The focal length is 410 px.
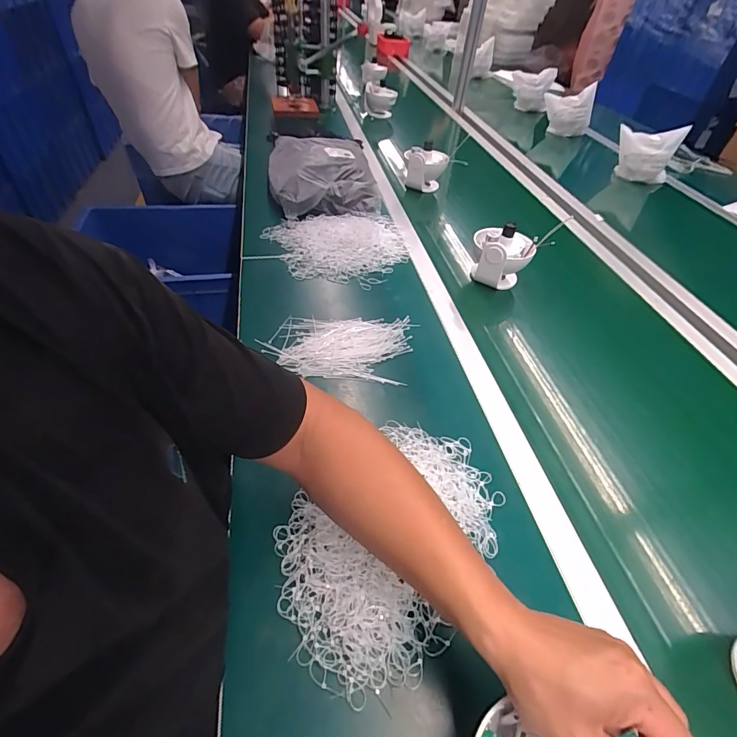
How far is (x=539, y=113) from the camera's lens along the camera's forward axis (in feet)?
5.78

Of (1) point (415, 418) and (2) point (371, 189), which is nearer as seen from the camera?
(1) point (415, 418)

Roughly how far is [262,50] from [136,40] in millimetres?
835

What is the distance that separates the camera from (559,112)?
60.17 inches

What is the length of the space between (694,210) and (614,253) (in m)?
0.51

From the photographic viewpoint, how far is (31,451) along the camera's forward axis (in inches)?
7.57

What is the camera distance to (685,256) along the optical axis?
1.27 meters

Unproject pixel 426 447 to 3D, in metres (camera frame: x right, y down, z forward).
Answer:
(0.073, 0.099, 0.513)

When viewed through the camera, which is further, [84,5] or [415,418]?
[84,5]

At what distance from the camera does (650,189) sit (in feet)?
4.21

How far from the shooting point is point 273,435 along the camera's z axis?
0.34 metres

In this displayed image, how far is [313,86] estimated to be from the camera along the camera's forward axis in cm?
143.7

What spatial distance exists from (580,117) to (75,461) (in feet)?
6.24

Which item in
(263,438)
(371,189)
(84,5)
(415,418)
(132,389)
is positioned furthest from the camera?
(84,5)

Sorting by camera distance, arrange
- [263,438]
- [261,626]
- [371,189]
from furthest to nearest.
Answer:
[371,189]
[261,626]
[263,438]

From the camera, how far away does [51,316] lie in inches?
8.12

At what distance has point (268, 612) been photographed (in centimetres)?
39.4

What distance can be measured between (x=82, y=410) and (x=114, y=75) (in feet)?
4.68

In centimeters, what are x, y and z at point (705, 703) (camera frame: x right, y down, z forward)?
(32.2, 32.0, 39.0)

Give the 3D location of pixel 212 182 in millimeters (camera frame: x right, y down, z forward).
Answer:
(-545, -649, 1427)

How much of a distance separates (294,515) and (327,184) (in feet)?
2.41

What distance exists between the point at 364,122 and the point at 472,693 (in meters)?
1.59

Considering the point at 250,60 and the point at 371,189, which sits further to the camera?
the point at 250,60
